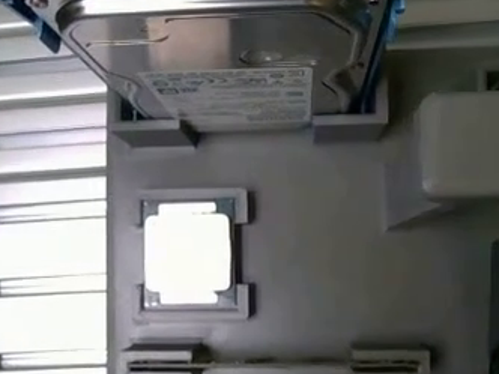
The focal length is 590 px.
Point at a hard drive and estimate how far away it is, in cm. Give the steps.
Pixel: (251, 24)
Opposite edges: (30, 20), (394, 20)
Apparent size = 394 - 30 = 364 px
Actual size ≈ 10.9 cm
Distance = focal length * actual size / apparent size = 590 * 10.9 / 364 = 17.7 cm
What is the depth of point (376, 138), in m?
0.294
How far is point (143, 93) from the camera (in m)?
0.235
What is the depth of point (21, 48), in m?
0.324
